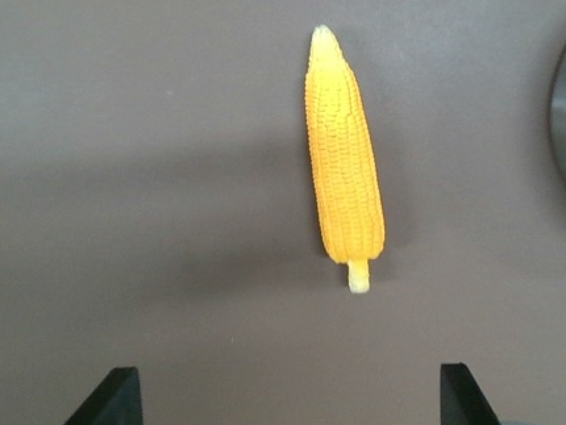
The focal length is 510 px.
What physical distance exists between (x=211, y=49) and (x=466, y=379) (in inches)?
13.42

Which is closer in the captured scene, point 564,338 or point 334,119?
point 334,119

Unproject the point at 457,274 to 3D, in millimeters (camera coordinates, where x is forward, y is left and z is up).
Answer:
(428, -149, -53)

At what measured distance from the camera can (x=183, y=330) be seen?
46.7cm

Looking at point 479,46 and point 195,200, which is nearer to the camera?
point 479,46

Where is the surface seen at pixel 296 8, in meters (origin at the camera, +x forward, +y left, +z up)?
(0.392, -0.011, 0.160)

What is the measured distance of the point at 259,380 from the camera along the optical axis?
18.53 inches

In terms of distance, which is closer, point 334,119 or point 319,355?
point 334,119

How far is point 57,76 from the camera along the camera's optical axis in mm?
425

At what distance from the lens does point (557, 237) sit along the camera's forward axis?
411mm

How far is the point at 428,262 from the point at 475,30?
193 millimetres

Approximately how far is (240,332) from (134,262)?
11.0 cm

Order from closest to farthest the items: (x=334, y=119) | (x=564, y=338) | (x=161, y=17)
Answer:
1. (x=334, y=119)
2. (x=161, y=17)
3. (x=564, y=338)

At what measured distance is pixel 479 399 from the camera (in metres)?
0.124

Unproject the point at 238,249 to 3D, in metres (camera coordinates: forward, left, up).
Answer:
(0.444, 0.037, -0.031)

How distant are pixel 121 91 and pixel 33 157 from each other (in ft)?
0.316

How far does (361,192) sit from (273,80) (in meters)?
0.117

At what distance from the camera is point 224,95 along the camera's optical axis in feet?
1.359

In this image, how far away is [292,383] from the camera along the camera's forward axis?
468 mm

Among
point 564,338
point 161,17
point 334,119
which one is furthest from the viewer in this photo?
point 564,338

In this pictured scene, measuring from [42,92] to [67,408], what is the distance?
288 mm

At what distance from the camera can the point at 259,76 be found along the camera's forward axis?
40.8cm

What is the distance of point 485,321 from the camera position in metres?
0.435
